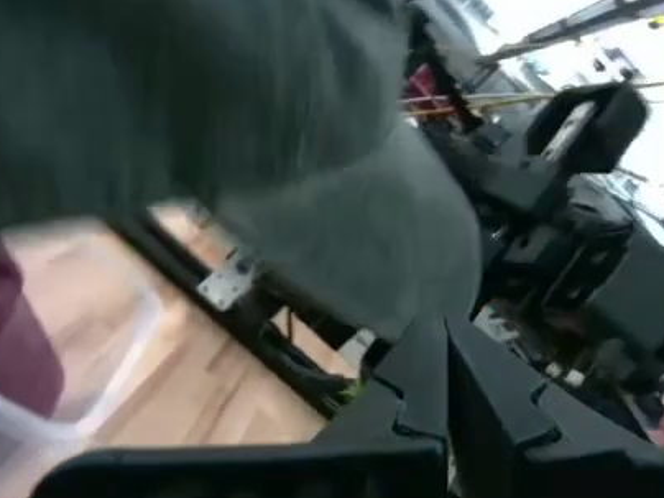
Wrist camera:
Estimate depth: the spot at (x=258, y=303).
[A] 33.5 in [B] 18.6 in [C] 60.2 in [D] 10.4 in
[A] 33.5 in
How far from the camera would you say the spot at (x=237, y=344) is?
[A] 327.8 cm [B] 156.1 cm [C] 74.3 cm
[C] 74.3 cm
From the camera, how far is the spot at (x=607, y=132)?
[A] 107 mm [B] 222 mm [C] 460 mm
[B] 222 mm
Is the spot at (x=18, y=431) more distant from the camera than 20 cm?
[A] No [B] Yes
[B] Yes
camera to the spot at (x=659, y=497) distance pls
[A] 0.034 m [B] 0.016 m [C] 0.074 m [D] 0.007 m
[A] 0.034 m
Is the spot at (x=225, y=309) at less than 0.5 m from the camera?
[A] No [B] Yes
[A] No
